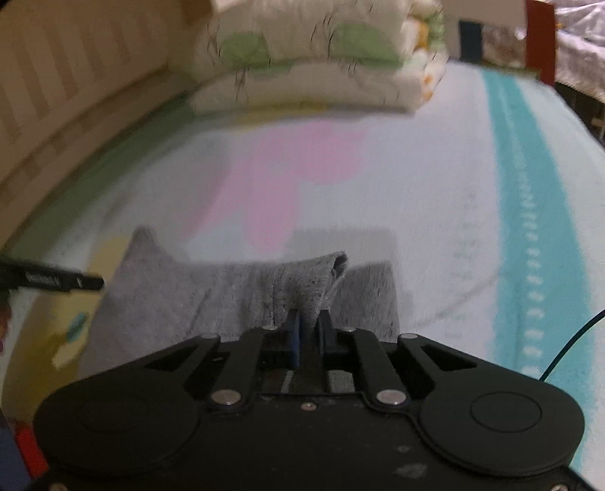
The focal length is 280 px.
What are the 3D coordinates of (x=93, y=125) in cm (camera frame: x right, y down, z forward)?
(-65.0, -38.0, 59.5)

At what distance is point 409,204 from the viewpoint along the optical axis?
26.7 cm

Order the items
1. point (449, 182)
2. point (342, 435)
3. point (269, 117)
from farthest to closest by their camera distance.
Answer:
point (269, 117) → point (449, 182) → point (342, 435)

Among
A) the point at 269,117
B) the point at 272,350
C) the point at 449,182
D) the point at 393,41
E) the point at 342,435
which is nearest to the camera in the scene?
the point at 342,435

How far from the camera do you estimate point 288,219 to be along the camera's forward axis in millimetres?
287

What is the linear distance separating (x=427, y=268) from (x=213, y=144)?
44.1 centimetres

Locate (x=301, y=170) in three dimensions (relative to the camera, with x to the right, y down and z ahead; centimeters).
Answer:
(-1.2, -10.3, 34.8)

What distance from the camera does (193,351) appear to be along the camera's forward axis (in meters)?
0.079

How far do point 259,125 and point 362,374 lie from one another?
518 millimetres

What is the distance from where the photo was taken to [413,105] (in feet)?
1.412

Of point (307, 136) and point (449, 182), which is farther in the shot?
point (307, 136)

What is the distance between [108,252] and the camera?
1.065 ft

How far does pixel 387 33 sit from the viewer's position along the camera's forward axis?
360 millimetres

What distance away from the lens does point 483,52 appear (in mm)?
588

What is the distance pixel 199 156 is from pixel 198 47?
12.92 inches

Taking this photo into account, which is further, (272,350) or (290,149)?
(290,149)

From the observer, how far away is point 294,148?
0.395m

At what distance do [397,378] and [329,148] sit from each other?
35.9 centimetres

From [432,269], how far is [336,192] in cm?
14.1

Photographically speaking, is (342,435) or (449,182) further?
(449,182)

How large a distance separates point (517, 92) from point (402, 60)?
1.161ft

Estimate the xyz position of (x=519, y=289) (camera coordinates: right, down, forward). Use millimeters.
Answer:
(171, 30, 183)

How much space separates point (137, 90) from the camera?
689 mm
